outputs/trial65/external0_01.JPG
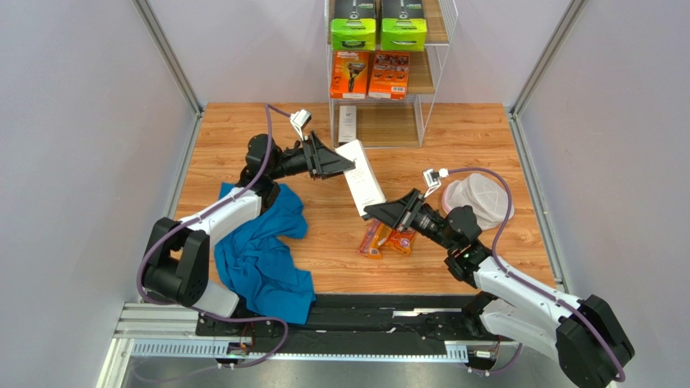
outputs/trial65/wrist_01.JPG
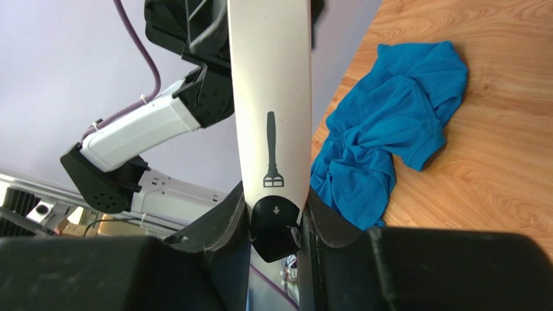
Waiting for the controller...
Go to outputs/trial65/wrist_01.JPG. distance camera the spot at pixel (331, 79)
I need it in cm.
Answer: 75.4 cm
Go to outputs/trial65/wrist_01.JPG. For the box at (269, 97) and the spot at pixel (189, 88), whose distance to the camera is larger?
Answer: The spot at pixel (189, 88)
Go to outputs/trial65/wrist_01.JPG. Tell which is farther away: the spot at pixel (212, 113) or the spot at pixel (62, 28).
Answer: The spot at pixel (62, 28)
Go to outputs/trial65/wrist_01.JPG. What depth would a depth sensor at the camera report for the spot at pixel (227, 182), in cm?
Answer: 84.4 cm
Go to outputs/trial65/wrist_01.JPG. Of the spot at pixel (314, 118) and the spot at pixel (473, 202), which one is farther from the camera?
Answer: The spot at pixel (314, 118)
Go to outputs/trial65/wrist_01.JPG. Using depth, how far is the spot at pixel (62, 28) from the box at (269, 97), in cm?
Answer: 76.0 cm
